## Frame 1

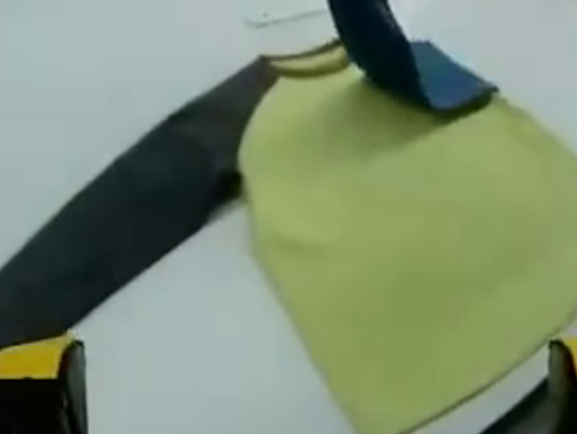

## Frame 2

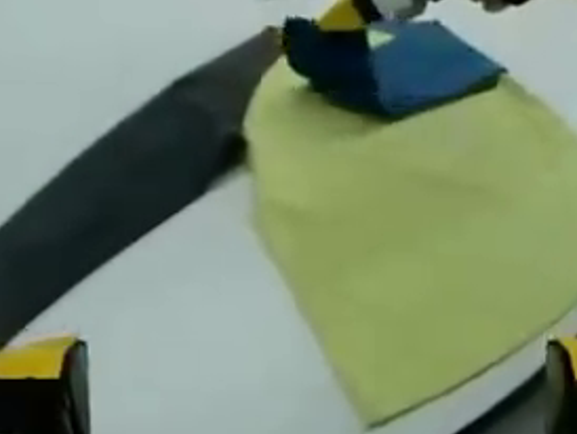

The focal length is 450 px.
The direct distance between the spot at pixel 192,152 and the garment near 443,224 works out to 22.0cm.
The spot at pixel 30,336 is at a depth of 27.1cm.
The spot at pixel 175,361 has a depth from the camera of 27.0cm.
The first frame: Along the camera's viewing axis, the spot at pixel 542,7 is 70.4cm out.
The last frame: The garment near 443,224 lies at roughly 34.0cm from the camera.
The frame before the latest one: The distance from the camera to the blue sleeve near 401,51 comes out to 40.6cm.
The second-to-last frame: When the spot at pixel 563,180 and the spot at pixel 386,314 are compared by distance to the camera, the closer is the spot at pixel 386,314.
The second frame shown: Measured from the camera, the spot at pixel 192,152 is 38.1cm away.
